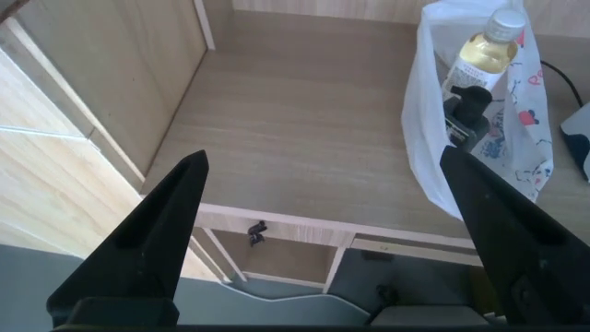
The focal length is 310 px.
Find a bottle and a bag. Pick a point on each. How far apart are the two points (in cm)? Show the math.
Bottle: pixel (490, 49), depth ≈ 38.2 cm
Bag: pixel (513, 148), depth ≈ 43.2 cm
Offset across the image ≈ 13.7 cm
Depth offset = 43.2 - 38.2 = 5.0 cm
Straight-line distance = sqrt(offset across the image^2 + depth offset^2) = sqrt(13.7^2 + 5.0^2) = 14.6 cm
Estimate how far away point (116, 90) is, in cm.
36.9
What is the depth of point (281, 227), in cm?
49.8
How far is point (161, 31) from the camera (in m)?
0.444
